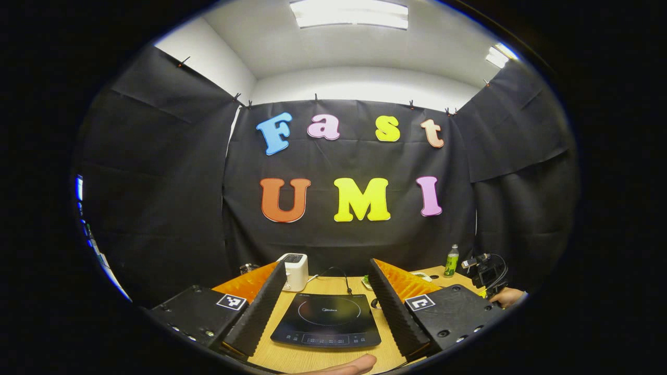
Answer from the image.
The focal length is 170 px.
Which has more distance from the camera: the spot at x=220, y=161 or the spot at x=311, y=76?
The spot at x=311, y=76.
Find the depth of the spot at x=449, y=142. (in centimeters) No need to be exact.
104cm.
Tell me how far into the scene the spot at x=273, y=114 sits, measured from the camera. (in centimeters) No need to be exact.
106cm.
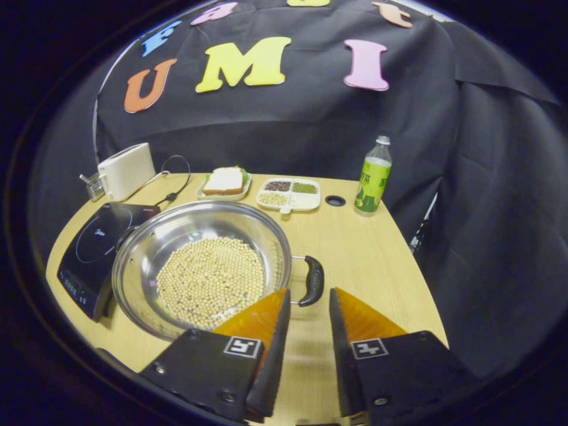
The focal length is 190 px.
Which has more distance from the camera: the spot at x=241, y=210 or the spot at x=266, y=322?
The spot at x=241, y=210.
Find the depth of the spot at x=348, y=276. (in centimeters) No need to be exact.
29cm.
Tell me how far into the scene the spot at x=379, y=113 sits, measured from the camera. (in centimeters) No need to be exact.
57cm.
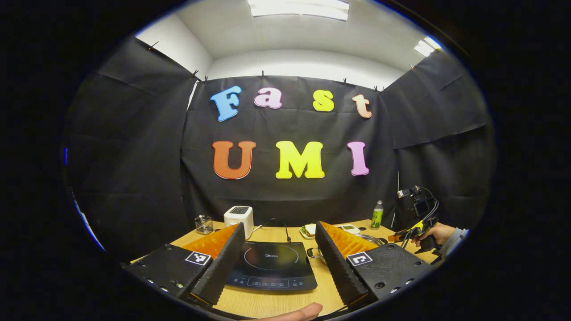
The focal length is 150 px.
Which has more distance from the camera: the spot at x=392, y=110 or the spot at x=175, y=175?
The spot at x=392, y=110.
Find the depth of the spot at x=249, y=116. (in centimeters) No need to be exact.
98cm.
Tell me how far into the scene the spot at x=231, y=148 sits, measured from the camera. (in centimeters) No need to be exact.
94cm.
